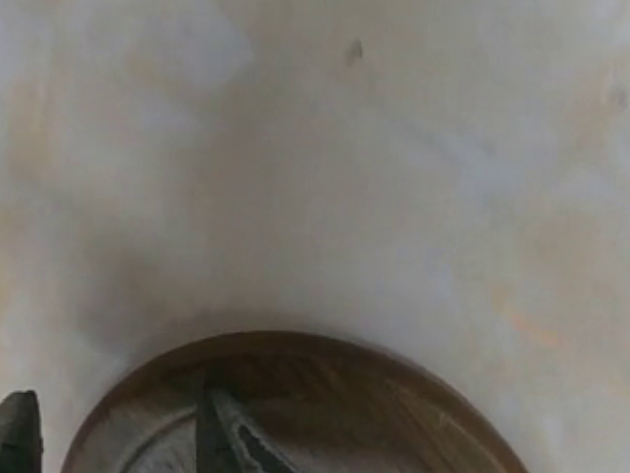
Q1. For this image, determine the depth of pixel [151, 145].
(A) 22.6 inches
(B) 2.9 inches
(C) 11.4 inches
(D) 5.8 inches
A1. (D)

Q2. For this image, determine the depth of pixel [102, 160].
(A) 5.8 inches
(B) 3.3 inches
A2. (A)

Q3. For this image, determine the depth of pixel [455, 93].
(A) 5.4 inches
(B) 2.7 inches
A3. (A)

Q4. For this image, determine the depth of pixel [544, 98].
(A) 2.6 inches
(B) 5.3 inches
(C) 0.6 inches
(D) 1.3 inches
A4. (B)

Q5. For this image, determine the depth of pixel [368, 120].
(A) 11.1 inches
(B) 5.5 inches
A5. (B)

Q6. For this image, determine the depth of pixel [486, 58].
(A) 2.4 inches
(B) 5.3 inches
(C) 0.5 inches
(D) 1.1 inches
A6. (B)

